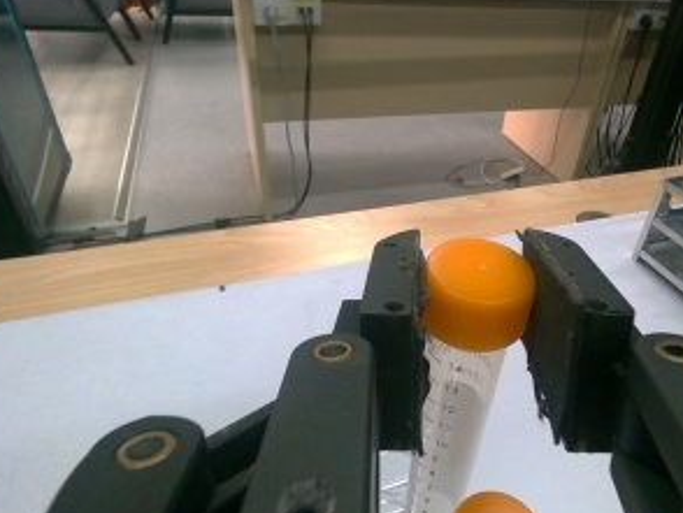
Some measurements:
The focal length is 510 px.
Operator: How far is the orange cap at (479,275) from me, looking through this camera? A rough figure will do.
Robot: Around 10 centimetres.
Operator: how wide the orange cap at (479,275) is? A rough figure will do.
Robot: Around 2 centimetres.
